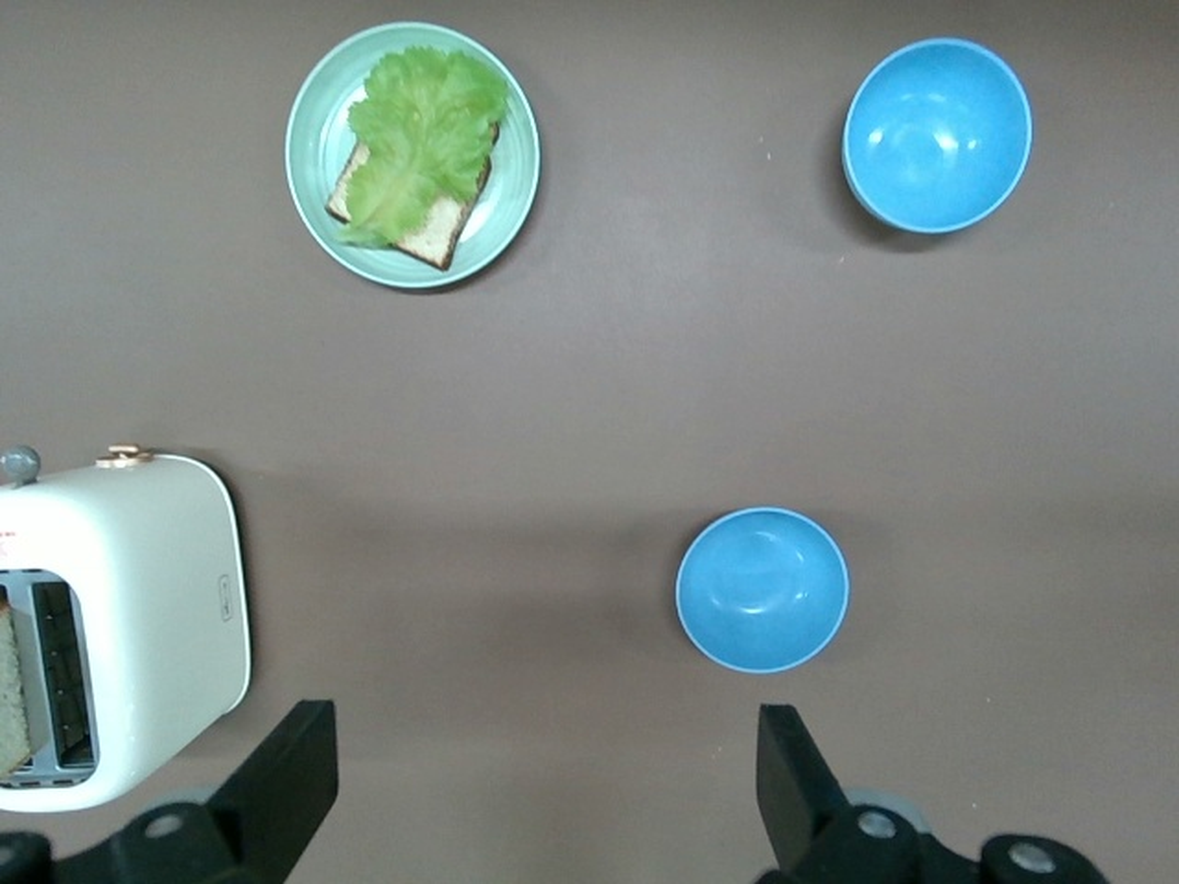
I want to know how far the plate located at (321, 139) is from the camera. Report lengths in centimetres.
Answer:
57.3 centimetres.
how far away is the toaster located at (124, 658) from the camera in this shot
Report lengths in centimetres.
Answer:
46.9 centimetres.
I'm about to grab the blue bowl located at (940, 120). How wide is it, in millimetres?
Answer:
134 millimetres.
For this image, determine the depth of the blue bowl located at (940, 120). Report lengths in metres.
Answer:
0.554 metres.
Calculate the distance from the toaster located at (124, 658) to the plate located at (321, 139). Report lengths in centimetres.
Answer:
41.4 centimetres.
